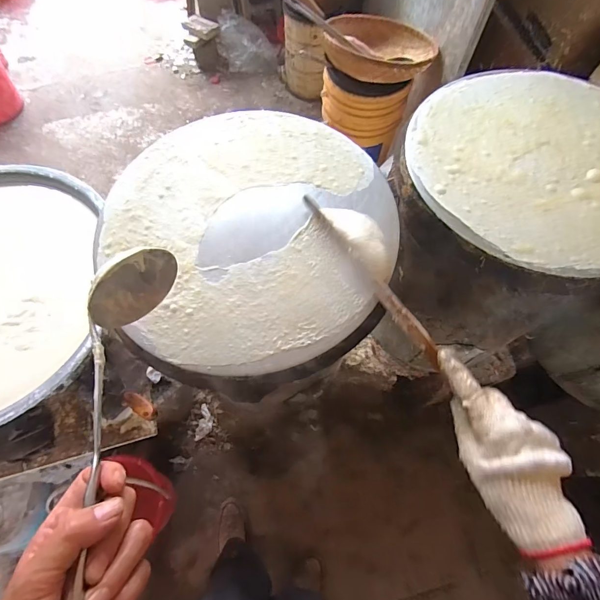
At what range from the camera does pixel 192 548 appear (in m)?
1.053

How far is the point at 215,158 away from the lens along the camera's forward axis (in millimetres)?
520

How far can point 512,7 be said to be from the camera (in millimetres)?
1047

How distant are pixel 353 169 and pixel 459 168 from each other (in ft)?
0.503

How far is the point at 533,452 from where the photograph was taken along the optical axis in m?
0.318

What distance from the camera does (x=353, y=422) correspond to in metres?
1.187

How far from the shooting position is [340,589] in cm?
100.4

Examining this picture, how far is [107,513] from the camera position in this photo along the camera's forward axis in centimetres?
21.7

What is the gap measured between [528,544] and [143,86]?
7.099 feet

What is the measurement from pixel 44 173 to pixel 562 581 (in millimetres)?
985

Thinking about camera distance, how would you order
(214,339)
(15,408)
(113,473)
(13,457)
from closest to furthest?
(113,473), (214,339), (15,408), (13,457)

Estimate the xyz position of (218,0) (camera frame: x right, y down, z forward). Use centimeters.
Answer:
(-38.3, -139.6, 176.5)

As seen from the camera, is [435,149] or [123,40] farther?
[123,40]

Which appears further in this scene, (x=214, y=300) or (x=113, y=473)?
(x=214, y=300)

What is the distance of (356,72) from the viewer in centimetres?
111.2

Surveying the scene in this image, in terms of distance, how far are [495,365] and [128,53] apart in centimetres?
219.9

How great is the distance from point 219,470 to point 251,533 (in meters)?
0.206

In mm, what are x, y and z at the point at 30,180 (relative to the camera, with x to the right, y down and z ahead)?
(-552, -245, 744)

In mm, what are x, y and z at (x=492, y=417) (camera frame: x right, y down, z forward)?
(173, 107, 335)

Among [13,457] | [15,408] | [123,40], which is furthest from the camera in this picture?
[123,40]

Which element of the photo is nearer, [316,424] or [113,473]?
[113,473]

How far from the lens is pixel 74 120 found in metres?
1.742

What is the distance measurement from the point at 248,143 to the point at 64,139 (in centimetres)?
164.1
